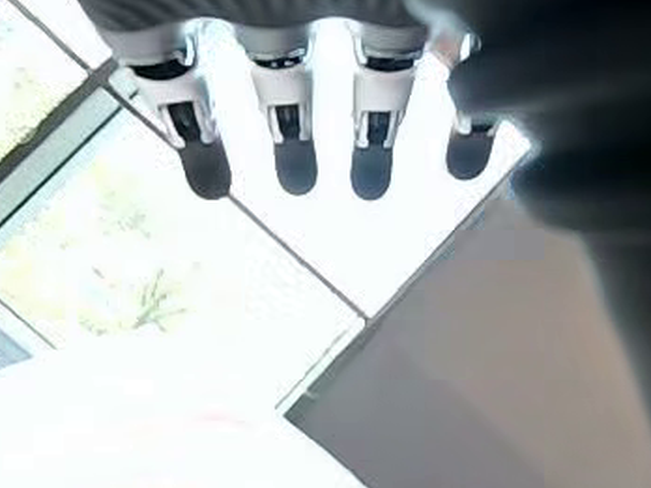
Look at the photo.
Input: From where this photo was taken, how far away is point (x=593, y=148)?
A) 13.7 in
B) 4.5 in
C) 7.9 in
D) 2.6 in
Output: D) 2.6 in
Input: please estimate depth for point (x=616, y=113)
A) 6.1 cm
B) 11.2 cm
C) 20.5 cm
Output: A) 6.1 cm
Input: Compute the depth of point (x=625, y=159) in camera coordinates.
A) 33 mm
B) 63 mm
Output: B) 63 mm
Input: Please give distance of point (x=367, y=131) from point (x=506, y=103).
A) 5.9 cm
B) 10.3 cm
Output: B) 10.3 cm
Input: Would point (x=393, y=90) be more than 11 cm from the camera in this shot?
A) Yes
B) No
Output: A) Yes
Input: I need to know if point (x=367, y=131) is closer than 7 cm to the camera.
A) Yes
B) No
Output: B) No
